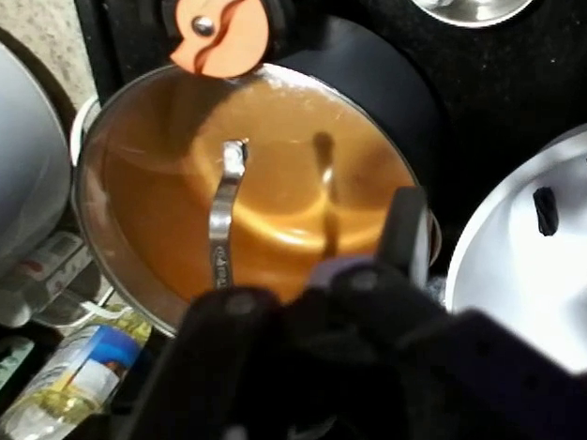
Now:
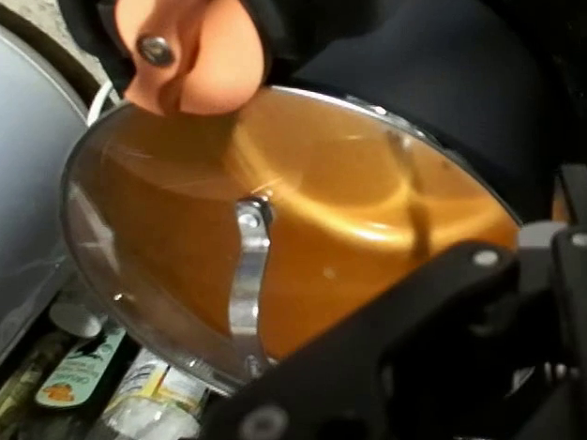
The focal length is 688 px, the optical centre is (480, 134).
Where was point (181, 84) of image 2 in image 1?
[208, 54]
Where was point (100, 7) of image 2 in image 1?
[163, 3]
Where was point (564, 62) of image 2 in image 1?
[452, 106]
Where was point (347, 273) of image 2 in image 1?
[270, 264]
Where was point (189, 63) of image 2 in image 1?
[218, 39]
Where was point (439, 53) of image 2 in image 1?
[369, 70]
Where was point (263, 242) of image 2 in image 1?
[239, 171]
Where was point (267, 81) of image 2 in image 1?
[263, 59]
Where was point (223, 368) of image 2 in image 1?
[166, 313]
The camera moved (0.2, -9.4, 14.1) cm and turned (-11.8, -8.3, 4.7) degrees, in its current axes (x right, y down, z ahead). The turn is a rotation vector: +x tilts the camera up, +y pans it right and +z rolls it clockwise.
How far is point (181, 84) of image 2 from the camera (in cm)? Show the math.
Match in image 1: (208, 54)
Lens distortion: small
With the camera's turn undone = (208, 54) rotated by (11.8, 8.3, -4.7) degrees = (298, -69)
Parallax in y = -69 − 84 = -153 px
Pixels from centre = -69 − 134 = -203 px
Depth = (focal length × move down − pixels from centre × move ahead) ÷ parallax = (688 × (-9.4) − (-203) × 14.1) ÷ (-153) = (-6467.2 − (-2862.3)) ÷ (-153) = -3604.9 ÷ (-153) = 23.6 cm
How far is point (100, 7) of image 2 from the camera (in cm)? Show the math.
Match in image 1: (163, 3)
Lens distortion: small
With the camera's turn undone = (163, 3) rotated by (11.8, 8.3, -4.7) degrees = (248, -117)
Parallax in x = 248 − 100 = 148 px
Pixels from centre = 248 − 480 = -232 px
Depth = (focal length × move right − pixels from centre × move ahead) ÷ parallax = (688 × 0.2 − (-232) × 14.1) ÷ 148 = (137.6 − (-3271.2)) ÷ 148 = 3408.8 ÷ 148 = 23.0 cm
